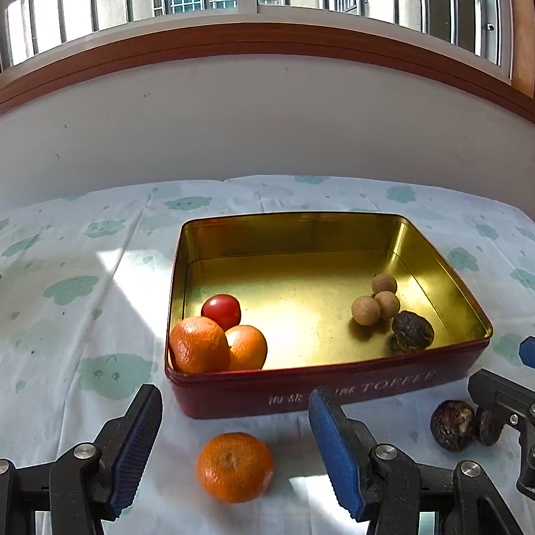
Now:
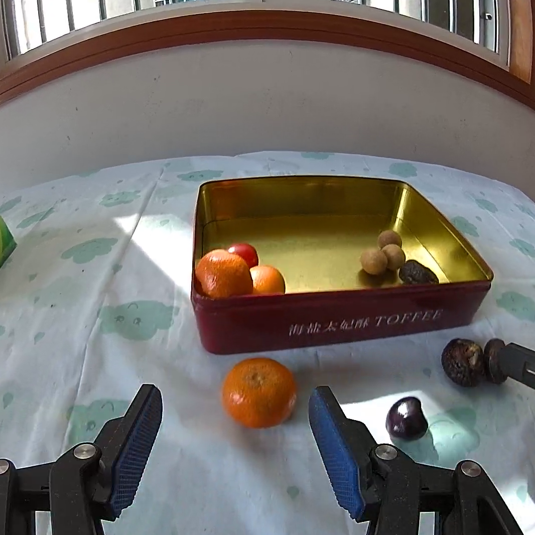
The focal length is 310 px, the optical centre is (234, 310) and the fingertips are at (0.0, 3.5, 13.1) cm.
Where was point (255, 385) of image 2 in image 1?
[228, 467]
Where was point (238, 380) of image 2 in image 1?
[212, 458]
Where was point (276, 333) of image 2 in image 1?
[255, 402]
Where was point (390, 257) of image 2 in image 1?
[383, 306]
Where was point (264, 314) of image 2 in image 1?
[242, 388]
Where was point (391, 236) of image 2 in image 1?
[386, 280]
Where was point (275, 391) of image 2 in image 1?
[249, 472]
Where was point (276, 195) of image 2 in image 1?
[265, 232]
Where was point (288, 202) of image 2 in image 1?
[278, 238]
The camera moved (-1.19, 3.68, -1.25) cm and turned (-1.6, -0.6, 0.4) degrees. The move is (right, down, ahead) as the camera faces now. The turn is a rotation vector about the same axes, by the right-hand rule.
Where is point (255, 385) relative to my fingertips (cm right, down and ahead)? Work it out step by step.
Match in image 1: (228, 467)
Lens distortion: too large to triangulate
Estimated depth ~ 15.9 cm
Right of the camera ~ 1.1 cm
Down from the camera ~ 4.0 cm
Offset = (right, down, depth) - fingertips = (1.1, 4.0, 15.9) - (0.0, 3.5, 13.1) = (1.1, 0.5, 2.8) cm
Would the fingertips close on that exact spot? no
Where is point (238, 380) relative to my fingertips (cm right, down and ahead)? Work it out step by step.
Match in image 1: (212, 458)
Lens distortion: too large to triangulate
Estimated depth ~ 16.3 cm
Right of the camera = (x - centre x) * depth / focal length = (238 - 234) * 16.3 / 310 = 0.2 cm
Down from the camera = (y - centre y) * depth / focal length = (380 - 310) * 16.3 / 310 = 3.7 cm
Offset = (right, down, depth) - fingertips = (0.2, 3.7, 16.3) - (0.0, 3.5, 13.1) = (0.2, 0.2, 3.2) cm
Would the fingertips close on that exact spot? no
